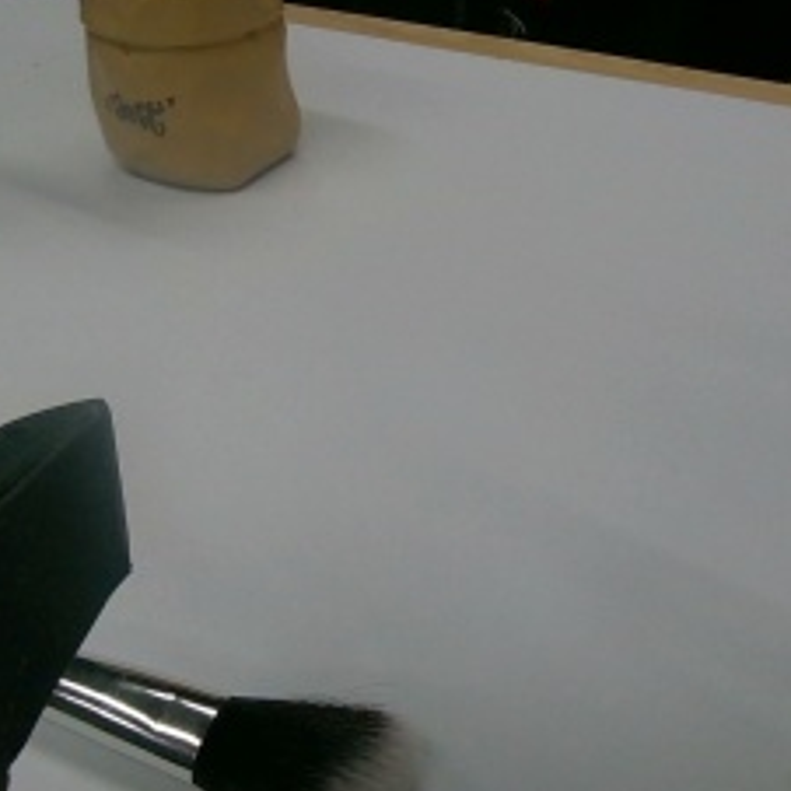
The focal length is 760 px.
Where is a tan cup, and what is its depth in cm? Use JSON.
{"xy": [190, 71], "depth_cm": 28.0}
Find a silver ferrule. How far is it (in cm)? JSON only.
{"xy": [120, 705], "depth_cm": 14.0}
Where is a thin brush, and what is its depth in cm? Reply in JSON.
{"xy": [285, 757], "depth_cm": 12.6}
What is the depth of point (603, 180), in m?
0.313
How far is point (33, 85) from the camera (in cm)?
41.8
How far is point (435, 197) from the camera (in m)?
0.306
